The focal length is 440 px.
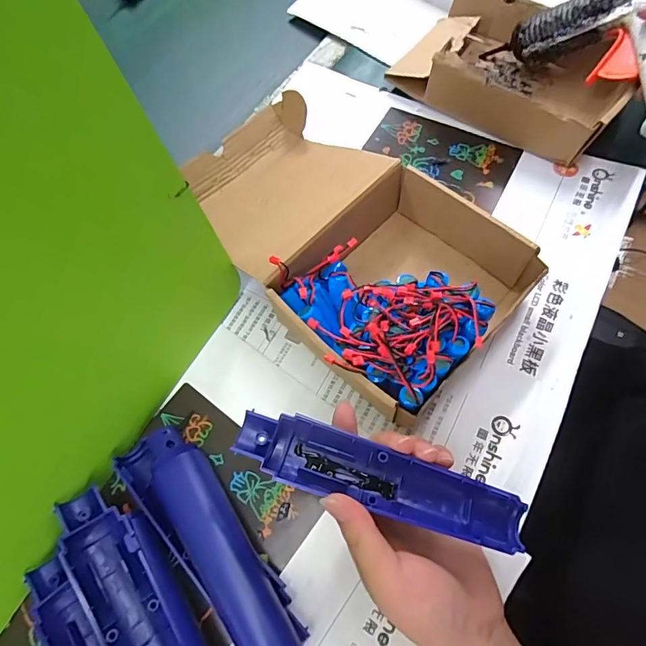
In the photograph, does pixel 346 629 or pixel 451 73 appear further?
pixel 451 73

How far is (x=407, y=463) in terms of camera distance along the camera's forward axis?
258mm

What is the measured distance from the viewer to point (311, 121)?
1.591 feet

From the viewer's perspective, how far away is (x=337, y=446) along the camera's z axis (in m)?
0.264

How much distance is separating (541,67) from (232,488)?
1.702 feet

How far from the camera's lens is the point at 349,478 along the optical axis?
10.43 inches

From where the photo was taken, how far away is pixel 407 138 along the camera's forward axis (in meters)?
0.446

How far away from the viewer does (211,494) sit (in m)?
0.296

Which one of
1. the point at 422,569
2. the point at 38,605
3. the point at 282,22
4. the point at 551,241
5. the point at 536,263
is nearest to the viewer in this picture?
the point at 422,569

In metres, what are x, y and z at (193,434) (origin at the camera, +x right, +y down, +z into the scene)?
(-0.098, 0.085, 0.331)

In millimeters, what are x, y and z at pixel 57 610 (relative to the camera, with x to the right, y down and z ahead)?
(-169, 183, 277)

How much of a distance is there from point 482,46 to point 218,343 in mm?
446

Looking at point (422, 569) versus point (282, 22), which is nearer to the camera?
point (422, 569)

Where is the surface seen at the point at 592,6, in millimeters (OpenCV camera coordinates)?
(244, -287, 396)

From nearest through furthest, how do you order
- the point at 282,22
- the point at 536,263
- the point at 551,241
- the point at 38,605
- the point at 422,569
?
the point at 422,569 → the point at 38,605 → the point at 536,263 → the point at 551,241 → the point at 282,22

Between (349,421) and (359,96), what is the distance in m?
0.368

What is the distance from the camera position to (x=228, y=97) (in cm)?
52.7

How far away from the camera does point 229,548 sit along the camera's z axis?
0.904 ft

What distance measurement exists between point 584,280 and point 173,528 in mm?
367

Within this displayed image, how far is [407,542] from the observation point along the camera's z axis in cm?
26.0

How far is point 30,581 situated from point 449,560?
10.41 inches

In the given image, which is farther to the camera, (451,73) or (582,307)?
(451,73)

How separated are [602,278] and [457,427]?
180 mm
